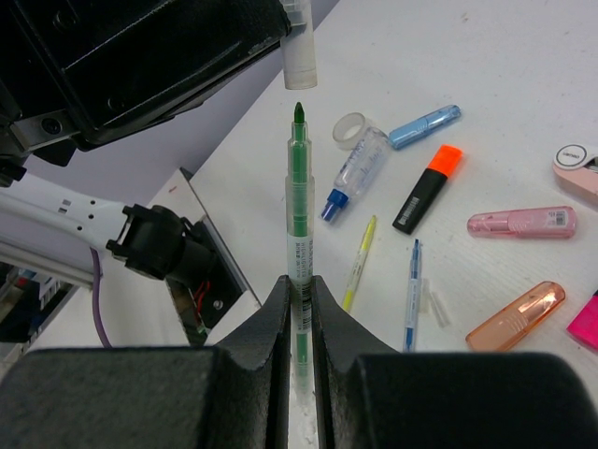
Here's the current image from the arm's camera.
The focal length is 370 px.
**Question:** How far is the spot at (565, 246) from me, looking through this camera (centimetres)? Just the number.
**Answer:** 30

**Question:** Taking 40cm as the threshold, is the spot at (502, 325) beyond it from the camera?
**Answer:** No

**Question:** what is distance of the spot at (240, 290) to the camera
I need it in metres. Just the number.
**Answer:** 0.50

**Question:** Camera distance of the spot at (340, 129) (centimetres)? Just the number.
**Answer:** 52

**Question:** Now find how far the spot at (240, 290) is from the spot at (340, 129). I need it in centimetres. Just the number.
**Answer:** 26

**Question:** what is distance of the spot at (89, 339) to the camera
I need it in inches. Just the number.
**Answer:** 27

